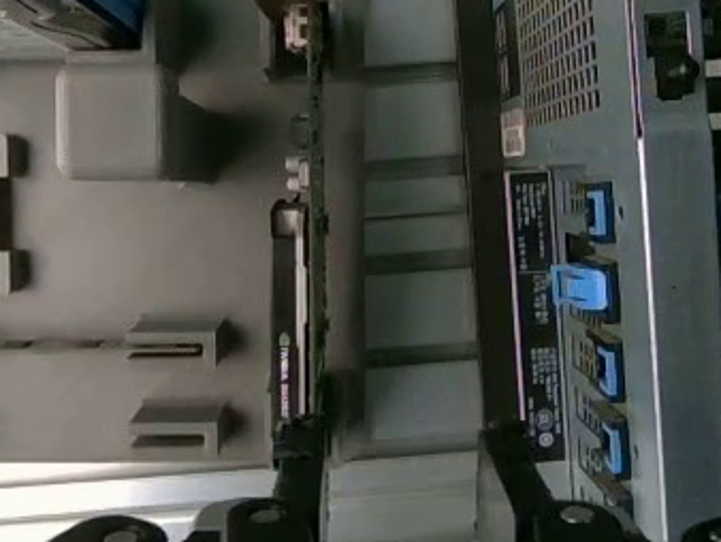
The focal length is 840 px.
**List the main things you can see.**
Computer card, grey moulded panel, metal casing, blue tabs, black gripper parts

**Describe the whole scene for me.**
A thin computer card is seen edge-on near the middle, with a grey moulded panel to its left. On the right is a grey metal casing with a vent grille, black labels and a row of bright blue tabs. Black gripper parts reach in from the bottom edge.

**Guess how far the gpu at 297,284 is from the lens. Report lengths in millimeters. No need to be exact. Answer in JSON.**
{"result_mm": 278}

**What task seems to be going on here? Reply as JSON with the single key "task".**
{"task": "handling a computer card, possibly to install or remove it"}

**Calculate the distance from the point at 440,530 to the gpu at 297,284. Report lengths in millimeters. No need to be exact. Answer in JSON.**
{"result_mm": 152}

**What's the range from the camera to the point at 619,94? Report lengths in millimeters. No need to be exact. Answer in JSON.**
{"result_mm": 197}

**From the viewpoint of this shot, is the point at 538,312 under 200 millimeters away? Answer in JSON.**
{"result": false}

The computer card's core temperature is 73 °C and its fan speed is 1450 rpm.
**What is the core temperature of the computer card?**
73 °C

